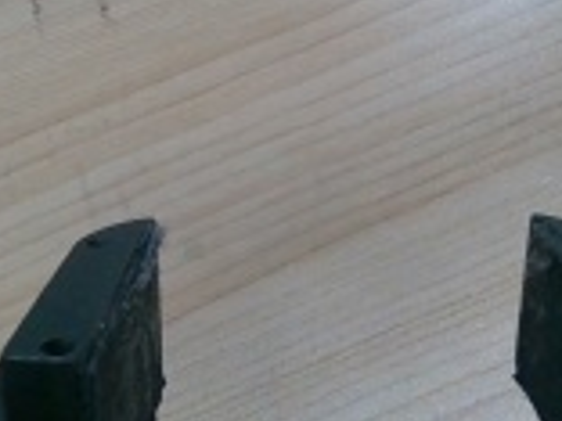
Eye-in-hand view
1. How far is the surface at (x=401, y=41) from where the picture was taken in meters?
~0.221 metres
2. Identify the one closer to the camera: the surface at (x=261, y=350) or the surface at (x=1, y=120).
the surface at (x=261, y=350)
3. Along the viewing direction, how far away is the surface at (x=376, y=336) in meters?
~0.169 metres
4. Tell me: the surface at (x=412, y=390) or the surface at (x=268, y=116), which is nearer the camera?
the surface at (x=412, y=390)
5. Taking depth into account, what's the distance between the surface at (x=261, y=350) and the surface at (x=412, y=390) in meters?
~0.034 metres
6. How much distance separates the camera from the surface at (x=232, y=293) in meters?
~0.180 metres
